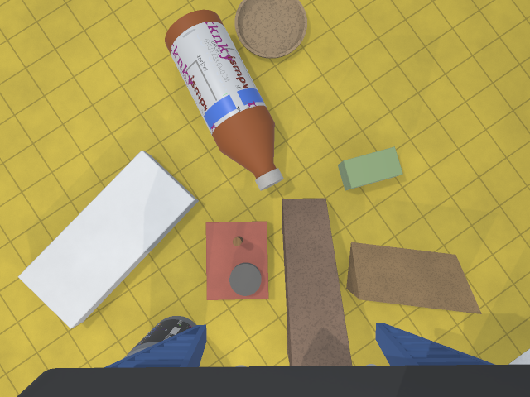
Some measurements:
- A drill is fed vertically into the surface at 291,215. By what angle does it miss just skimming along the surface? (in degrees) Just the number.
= 55
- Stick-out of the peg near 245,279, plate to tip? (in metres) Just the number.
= 0.012
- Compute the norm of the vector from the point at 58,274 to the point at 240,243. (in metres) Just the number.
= 0.212
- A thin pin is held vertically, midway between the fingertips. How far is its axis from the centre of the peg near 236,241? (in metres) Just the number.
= 0.045
